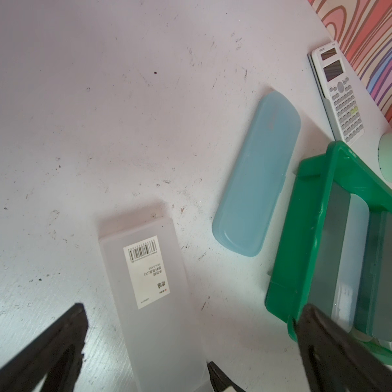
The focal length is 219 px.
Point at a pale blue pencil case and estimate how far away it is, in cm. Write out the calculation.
Pixel: (257, 176)
Edges: (232, 250), (284, 97)
Apparent size = √((284 − 232)² + (250 − 97)²) = 162 px
Real size ≈ 21.9 cm
Depth = focal length × real size ÷ apparent size = 219 × 21.9 ÷ 162 = 29.6 cm
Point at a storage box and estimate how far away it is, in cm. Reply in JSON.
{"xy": [315, 176], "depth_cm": 30.8}
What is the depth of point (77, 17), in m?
0.21
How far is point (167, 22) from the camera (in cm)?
25.4
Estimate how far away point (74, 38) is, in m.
0.21
